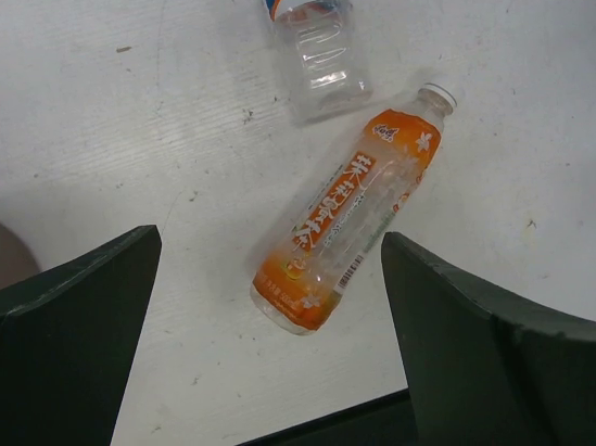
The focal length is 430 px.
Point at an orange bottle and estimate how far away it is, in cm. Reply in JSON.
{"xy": [303, 277], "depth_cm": 29.6}
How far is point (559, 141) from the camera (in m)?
0.370
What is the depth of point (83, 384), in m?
0.096
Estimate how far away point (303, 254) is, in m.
0.301
